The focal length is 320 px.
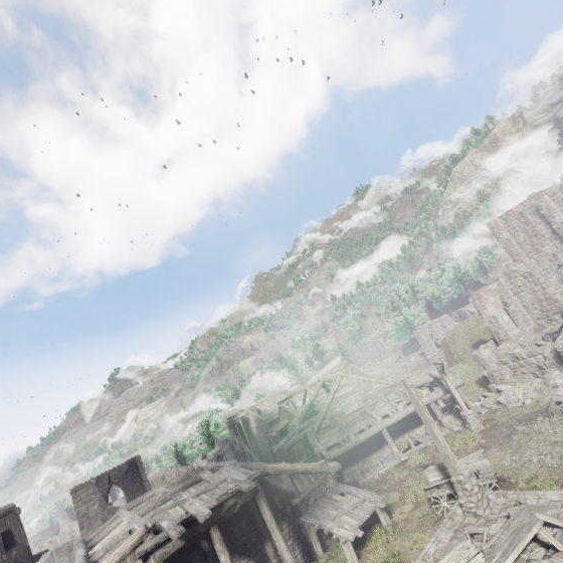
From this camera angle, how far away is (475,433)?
64.1ft

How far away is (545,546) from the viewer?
8526 mm

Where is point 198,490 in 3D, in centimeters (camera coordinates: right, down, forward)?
(-367, 923, 1399)

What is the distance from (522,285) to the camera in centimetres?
3049

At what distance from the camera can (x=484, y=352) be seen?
2432 centimetres

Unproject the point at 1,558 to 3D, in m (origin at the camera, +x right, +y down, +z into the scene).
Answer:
(-13.63, 13.51, 15.20)

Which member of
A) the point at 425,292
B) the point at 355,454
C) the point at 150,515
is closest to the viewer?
the point at 150,515

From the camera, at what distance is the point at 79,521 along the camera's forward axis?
26.4m

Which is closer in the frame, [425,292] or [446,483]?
[446,483]

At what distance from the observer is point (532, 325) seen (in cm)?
3026

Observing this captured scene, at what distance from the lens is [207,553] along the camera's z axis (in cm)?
1366

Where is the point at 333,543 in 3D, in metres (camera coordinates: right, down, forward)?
(2.61, 13.36, 16.25)

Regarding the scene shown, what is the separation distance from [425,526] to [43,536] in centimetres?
9855

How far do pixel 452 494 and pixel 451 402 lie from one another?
1158 centimetres

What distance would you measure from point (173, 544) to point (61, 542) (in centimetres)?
5232

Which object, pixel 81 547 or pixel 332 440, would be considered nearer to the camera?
pixel 81 547

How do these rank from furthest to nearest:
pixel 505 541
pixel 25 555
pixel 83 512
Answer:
1. pixel 83 512
2. pixel 25 555
3. pixel 505 541

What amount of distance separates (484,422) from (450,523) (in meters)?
12.9

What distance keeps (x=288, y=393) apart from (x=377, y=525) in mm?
49624

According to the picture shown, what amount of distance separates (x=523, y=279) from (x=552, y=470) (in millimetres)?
21432

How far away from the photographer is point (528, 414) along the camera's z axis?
64.2 ft

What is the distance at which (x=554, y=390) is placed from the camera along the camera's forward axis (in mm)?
20233

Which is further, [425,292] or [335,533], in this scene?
[425,292]
